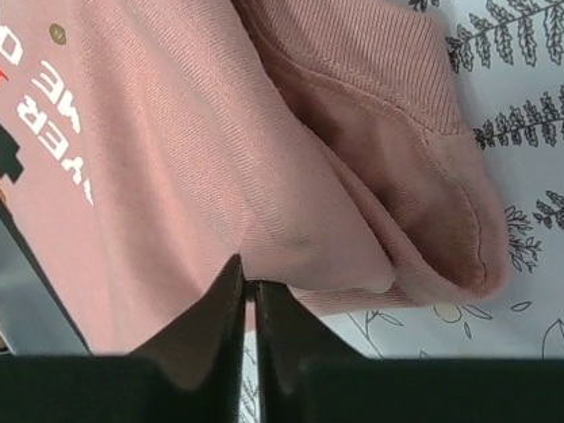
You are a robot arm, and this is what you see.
* **range to the point at (437,299):** 13.4 centimeters.
* **more remote of the point at (145,323) and the point at (441,88):** The point at (145,323).
* **the point at (522,134) depth value:** 11.3 centimeters.
* **measured depth of the point at (207,99):** 12.1 centimeters.
